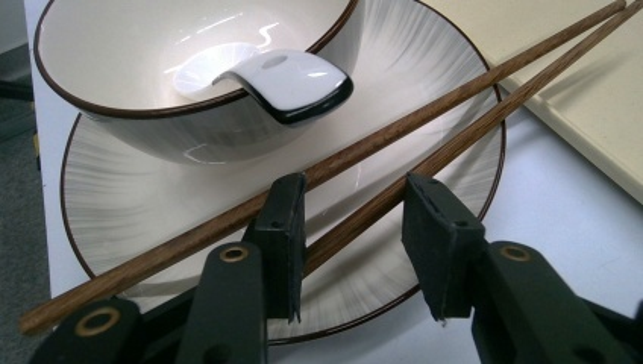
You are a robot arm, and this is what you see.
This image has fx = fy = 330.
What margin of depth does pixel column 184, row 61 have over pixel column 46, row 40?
4.0 cm
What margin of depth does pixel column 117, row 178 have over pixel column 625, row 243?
2.5 cm
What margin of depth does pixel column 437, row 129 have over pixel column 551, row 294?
9.2 cm
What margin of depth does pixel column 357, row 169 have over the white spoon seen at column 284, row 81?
8.1 cm
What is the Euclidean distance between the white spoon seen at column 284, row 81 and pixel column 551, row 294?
6.3 cm
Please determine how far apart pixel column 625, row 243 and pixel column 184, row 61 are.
20.0 cm
